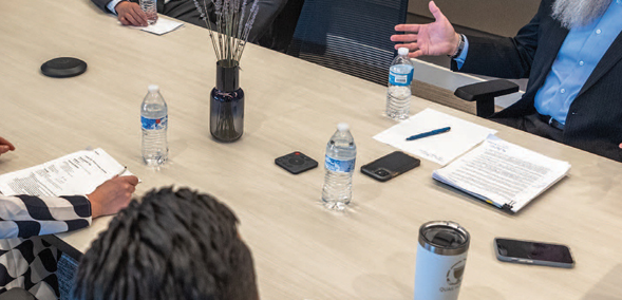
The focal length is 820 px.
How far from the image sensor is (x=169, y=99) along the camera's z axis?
240 cm

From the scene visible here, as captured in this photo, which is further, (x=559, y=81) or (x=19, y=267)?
(x=559, y=81)

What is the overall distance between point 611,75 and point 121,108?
1415 mm

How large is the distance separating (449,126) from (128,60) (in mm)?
1074

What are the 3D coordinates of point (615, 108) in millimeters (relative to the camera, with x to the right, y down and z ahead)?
(865, -125, 2509)

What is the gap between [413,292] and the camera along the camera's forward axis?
165cm

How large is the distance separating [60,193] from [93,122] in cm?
40

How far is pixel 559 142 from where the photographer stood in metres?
2.47

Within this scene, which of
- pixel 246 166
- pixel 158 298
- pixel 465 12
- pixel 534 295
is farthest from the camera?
pixel 465 12

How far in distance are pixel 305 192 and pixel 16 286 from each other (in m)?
0.70

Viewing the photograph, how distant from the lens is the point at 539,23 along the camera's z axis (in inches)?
111

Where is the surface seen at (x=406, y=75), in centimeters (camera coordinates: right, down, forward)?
(26, -21, 229)

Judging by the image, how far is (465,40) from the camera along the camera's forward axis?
2.76 m

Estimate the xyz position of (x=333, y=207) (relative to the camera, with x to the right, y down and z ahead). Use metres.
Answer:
(0.05, 0.13, 1.92)

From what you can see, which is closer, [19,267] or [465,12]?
[19,267]

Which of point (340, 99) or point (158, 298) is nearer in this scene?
point (158, 298)

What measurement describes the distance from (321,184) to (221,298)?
106 centimetres

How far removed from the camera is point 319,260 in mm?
1724

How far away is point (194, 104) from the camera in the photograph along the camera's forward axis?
7.83 feet

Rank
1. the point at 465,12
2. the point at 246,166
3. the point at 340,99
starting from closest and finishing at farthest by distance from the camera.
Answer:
1. the point at 246,166
2. the point at 340,99
3. the point at 465,12

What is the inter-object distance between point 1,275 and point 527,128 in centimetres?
171

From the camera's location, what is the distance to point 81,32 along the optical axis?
2.92 metres

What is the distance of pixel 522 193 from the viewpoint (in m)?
1.99
